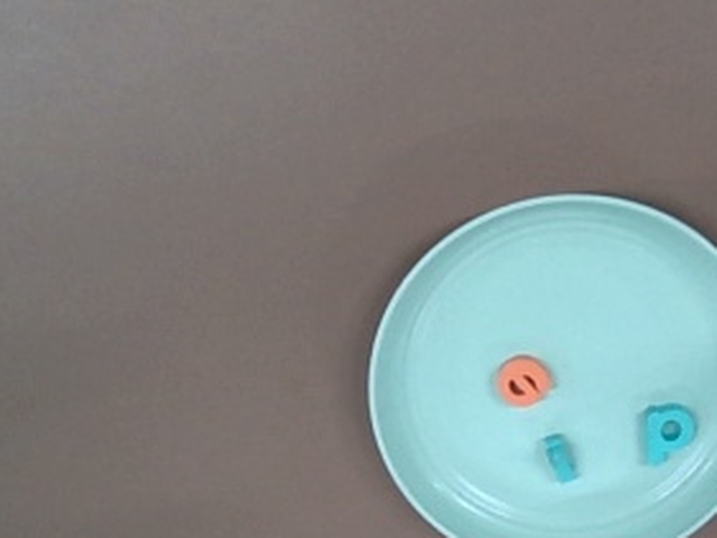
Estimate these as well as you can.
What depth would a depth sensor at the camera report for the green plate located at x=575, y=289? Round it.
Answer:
Approx. 48 cm.
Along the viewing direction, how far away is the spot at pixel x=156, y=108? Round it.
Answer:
Approx. 50 cm.
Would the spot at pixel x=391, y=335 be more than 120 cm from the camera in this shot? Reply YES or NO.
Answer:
NO.
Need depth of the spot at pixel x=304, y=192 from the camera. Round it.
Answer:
Approx. 49 cm.
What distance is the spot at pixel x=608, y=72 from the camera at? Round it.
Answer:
Approx. 46 cm.
